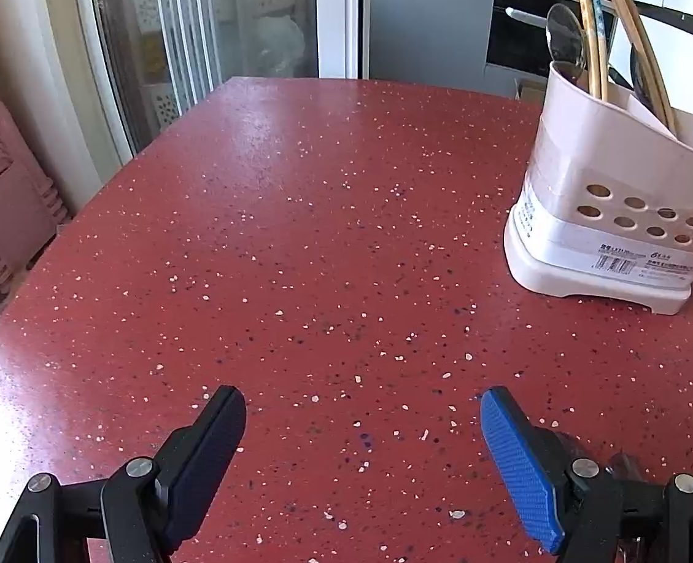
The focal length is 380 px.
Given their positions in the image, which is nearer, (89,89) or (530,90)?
(89,89)

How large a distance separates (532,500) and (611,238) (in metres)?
0.18

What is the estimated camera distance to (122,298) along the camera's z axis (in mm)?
233

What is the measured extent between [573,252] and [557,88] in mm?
98

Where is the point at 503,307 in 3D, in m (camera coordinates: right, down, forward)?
(0.097, 0.016, 0.219)

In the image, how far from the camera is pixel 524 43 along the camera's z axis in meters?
1.43

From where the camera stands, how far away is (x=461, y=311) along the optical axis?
0.22m

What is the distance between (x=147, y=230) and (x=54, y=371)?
0.454ft

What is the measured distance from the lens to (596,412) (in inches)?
6.55

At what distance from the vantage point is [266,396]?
185mm

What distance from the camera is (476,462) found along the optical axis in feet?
0.51

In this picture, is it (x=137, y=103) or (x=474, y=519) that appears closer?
(x=474, y=519)

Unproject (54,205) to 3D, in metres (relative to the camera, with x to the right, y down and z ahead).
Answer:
(-1.027, -0.272, 1.019)

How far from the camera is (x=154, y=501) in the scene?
2.49 inches

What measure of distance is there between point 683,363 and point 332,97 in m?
0.48

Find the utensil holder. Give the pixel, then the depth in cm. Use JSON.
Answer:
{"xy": [635, 202], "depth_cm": 15.8}

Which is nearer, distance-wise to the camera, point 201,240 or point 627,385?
point 627,385

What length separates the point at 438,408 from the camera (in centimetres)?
17.8

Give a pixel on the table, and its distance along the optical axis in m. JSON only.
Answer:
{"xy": [298, 239], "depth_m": 0.264}
